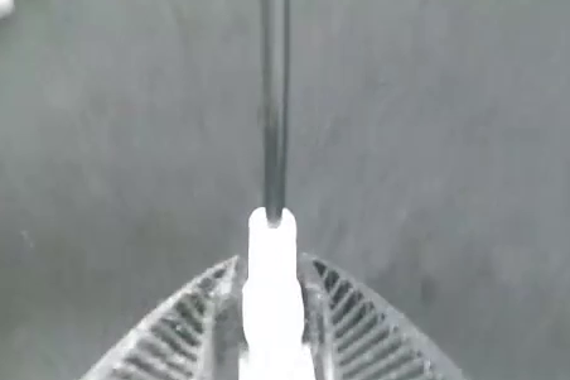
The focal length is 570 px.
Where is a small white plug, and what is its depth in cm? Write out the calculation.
Location: (270, 321)
Opposite edges: (242, 323), (304, 323)
Span in the image = 304 - 242 = 62 px
Physical span: about 1.3 cm
Distance from the camera = focal length * physical span / span in the image = 570 * 1.3 / 62 = 12.0 cm
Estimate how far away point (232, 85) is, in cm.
19.7
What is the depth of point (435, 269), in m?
0.196
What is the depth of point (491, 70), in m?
0.209
